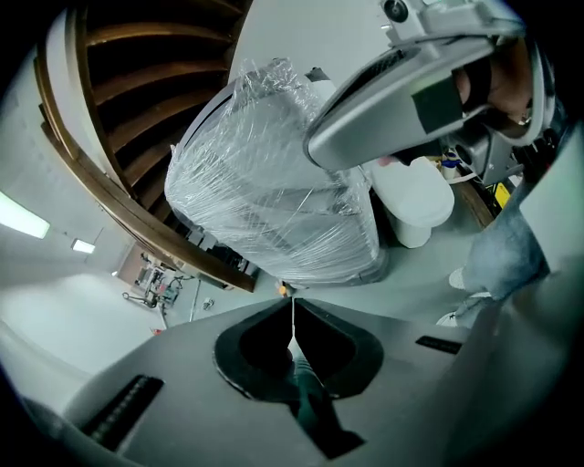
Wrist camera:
Is the surface at x=281, y=116 farther from the camera than the surface at x=193, y=295, or is it the other way around?

the surface at x=193, y=295

What depth would a depth sensor at the camera report for the surface at x=277, y=265? (Unit: mm)

712 millimetres

Compute the depth of the surface at x=214, y=226 in camera coordinates. (Unit: mm)

515 millimetres

Roughly how far is the surface at x=266, y=123 from the surface at x=214, y=226 in the actual scene? (Unit: mm)

424 millimetres

What's the z-distance of the surface at x=266, y=123 from the camera? (Unit: mm)

251 millimetres

does the surface at x=243, y=291 exceed 3100 millimetres in distance from the camera

no

